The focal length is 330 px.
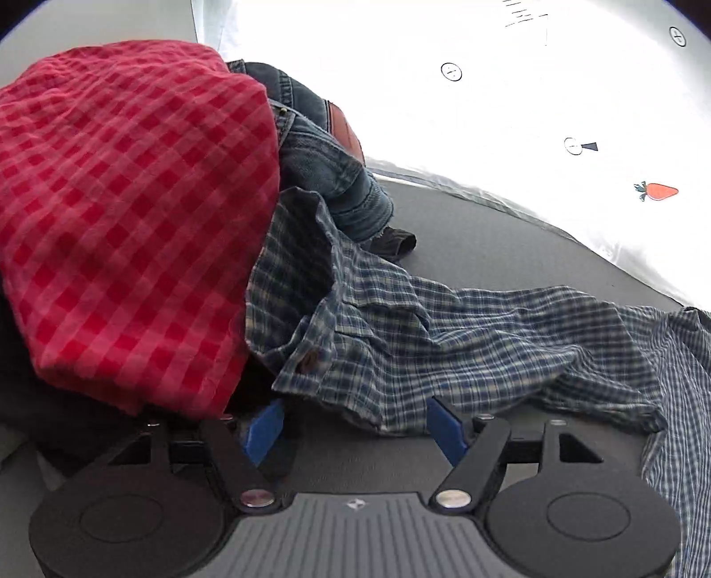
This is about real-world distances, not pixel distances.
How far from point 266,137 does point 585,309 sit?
27.8 centimetres

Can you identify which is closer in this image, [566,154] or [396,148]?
[566,154]

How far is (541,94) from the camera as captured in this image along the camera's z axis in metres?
0.288

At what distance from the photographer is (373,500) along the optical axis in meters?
0.060

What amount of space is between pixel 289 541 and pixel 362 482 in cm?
14.2

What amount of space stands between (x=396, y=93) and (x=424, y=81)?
1.79 inches

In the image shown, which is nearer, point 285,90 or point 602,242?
point 285,90

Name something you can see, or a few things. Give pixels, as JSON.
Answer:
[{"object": "red-and-pink gingham cloth", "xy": [133, 200]}]

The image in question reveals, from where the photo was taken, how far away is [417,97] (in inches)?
14.38

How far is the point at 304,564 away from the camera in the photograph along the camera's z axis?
43mm

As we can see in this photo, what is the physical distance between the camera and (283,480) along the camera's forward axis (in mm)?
172

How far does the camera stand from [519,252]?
37.0 cm

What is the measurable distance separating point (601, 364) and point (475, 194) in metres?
0.311

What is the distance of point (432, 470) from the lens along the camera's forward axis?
188 mm

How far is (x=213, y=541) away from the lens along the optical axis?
0.149ft

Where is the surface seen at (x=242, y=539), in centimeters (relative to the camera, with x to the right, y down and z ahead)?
(-2.0, 3.8, 4.8)

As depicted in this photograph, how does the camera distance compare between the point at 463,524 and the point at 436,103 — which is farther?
the point at 436,103

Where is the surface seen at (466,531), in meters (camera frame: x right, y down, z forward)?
(0.020, 0.038, 0.050)
